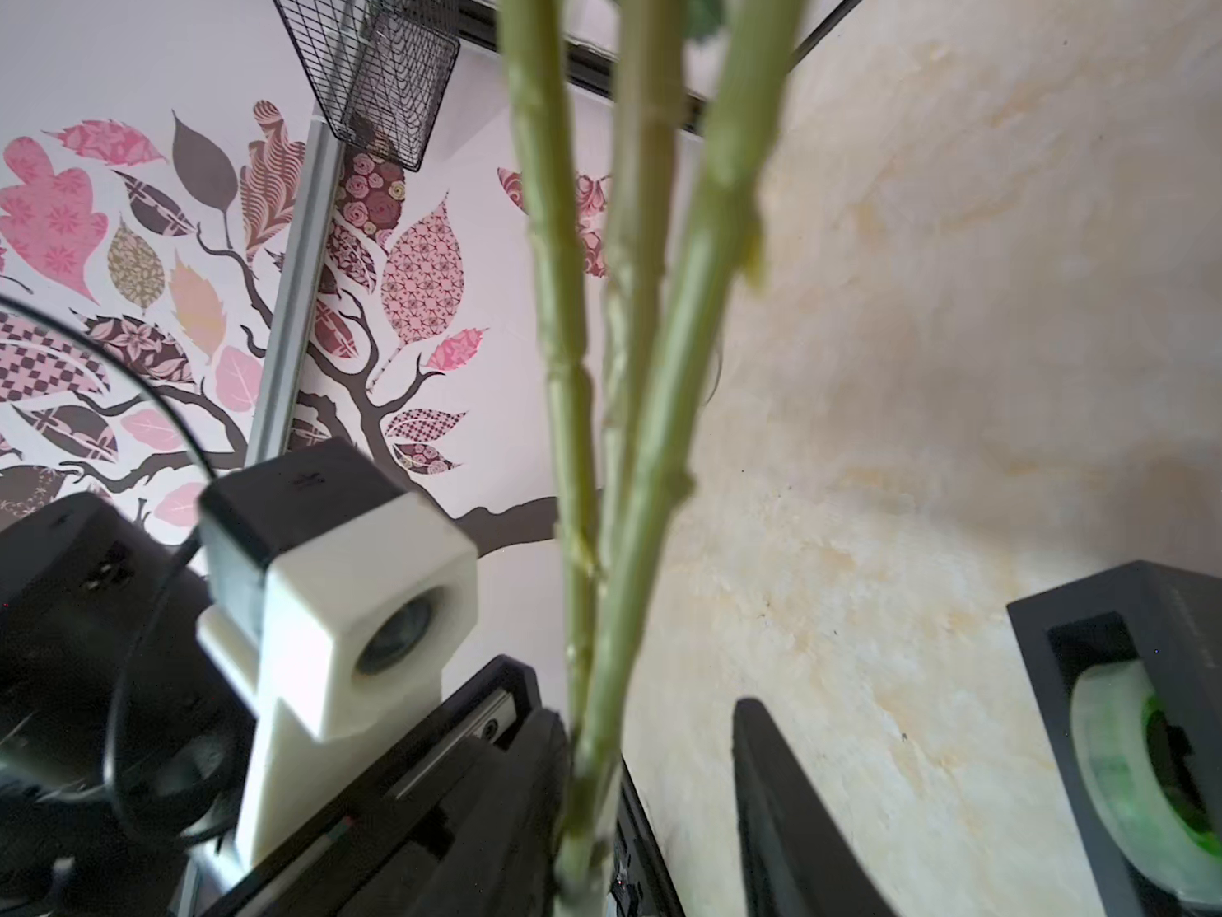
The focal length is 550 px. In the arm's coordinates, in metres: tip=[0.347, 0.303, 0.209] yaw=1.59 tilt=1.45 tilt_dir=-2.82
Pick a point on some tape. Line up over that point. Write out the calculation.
Tape: at (1147, 804)
Going straight down, the gripper lands at: (1178, 816)
Error right in the picture ≈ -0.003 m
Error up in the picture ≈ 0.002 m
Picture right, in the arm's axes = (cos(yaw), sin(yaw)) = (cos(1.59), sin(1.59)) = (-0.019, 1.000)
Picture up, in the arm's axes = (-sin(yaw), cos(yaw)) = (-1.000, -0.019)
Move = error right × picture right + error up × picture up = -0.003 × (-0.019, 1.000) + 0.002 × (-1.000, -0.019) = (-0.002, -0.003) m
New position = tip + move = (0.347, 0.303) + (-0.002, -0.003) = (0.345, 0.300) m
Length of the move = √((-0.002)² + (-0.003)²) = 0.004 m
Lined up already (within 0.02 m)? 0.004 < 0.02, so yes
